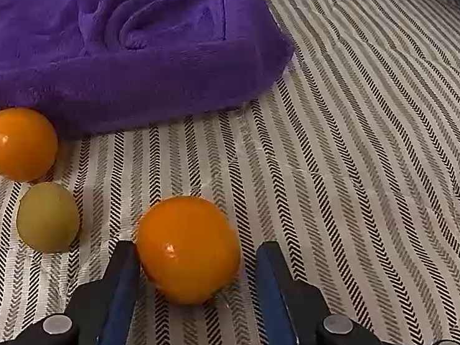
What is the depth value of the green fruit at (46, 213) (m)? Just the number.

0.125

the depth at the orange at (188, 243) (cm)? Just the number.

10.6

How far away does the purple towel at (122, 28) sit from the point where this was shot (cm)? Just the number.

21.1

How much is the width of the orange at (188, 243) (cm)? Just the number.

2.9

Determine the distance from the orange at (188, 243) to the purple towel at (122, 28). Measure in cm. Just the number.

14.9

